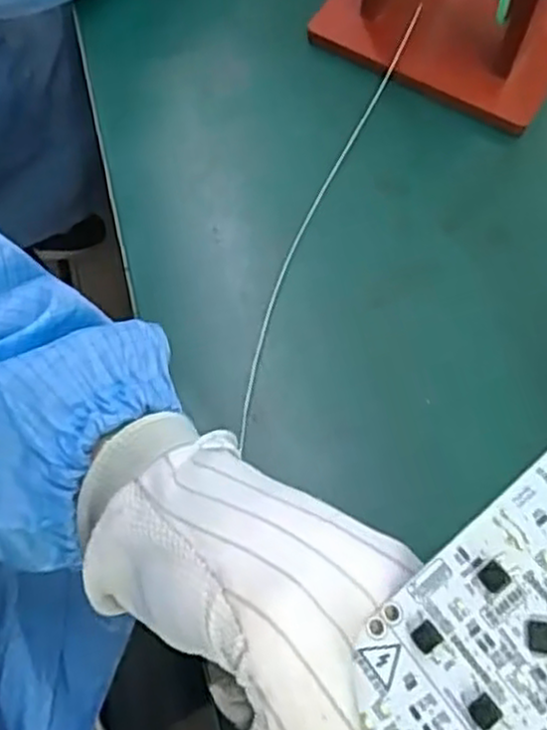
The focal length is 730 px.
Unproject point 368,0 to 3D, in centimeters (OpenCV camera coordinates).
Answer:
(5.7, -21.7, 40.9)

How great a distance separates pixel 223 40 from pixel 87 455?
0.980 feet

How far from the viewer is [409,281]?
37.0 centimetres

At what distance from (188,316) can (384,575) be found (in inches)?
6.87

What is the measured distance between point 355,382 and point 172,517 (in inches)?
6.36

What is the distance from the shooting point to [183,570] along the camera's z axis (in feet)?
0.687

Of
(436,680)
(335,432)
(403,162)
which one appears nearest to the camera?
(436,680)

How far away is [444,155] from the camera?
0.393m

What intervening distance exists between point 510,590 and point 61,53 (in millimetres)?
584

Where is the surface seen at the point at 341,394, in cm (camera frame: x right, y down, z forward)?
(3.2, 1.2, 35.5)

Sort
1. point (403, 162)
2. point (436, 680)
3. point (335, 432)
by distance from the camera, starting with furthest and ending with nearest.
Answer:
point (403, 162) → point (335, 432) → point (436, 680)

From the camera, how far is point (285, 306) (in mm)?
360

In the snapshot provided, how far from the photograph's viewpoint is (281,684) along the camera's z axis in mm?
193

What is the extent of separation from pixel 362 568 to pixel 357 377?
152 mm

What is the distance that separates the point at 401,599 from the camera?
21.2 centimetres

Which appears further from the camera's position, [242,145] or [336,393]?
[242,145]

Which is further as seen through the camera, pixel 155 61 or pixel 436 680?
pixel 155 61

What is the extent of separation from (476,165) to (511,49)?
0.216 ft

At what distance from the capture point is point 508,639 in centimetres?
20.0

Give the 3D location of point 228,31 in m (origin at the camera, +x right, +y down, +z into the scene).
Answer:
(-0.028, -0.211, 0.435)

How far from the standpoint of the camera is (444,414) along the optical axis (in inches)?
13.87

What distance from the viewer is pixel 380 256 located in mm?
373

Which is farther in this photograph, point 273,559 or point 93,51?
point 93,51
